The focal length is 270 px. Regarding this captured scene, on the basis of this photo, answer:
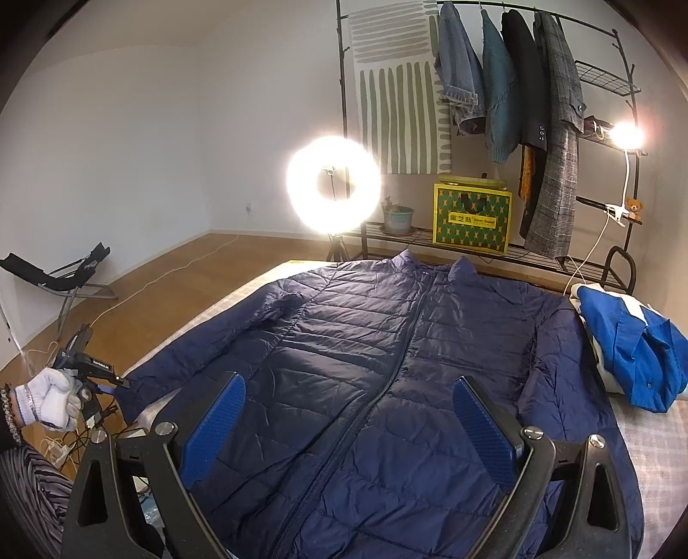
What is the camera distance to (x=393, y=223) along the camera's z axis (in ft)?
3.977

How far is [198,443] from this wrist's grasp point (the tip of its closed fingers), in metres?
0.080

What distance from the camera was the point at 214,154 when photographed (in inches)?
87.42

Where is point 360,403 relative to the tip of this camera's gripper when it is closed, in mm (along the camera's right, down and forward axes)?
(16, 84, 165)

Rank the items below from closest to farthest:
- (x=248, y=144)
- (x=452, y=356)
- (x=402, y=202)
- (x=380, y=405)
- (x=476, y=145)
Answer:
1. (x=380, y=405)
2. (x=452, y=356)
3. (x=476, y=145)
4. (x=402, y=202)
5. (x=248, y=144)

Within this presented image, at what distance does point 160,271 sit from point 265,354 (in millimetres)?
2112

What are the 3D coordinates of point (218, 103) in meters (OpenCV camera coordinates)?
(-1.276, -1.963, 1.909)

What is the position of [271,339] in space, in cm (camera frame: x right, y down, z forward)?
(-12.6, 6.9, 44.1)

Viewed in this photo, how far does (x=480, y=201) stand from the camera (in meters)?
0.902

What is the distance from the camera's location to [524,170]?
2.525 ft

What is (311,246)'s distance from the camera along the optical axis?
192.0 centimetres

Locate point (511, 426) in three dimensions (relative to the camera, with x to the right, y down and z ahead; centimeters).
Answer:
(5.5, 4.2, 6.8)

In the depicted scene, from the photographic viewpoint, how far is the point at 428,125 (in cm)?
91.4

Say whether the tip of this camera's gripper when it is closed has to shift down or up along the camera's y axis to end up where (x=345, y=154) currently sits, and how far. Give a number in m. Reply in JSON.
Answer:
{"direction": "up", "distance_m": 0.484}

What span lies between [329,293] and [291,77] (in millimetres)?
1903

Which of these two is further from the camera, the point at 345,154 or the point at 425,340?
the point at 345,154

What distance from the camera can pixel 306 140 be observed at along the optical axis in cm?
165.2

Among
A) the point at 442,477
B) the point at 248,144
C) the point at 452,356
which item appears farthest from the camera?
the point at 248,144

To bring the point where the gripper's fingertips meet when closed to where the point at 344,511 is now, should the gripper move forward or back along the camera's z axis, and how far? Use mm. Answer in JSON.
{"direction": "forward", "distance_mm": 60}

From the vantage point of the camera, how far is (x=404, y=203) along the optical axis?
1255mm

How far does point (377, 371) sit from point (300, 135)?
1869mm

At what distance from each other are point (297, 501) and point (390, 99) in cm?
133.2

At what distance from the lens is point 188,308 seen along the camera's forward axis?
4.185ft

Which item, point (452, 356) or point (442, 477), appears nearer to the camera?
point (442, 477)

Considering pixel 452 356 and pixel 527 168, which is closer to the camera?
pixel 452 356

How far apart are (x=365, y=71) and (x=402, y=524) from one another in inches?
57.72

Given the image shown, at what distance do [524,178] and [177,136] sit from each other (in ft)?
10.087
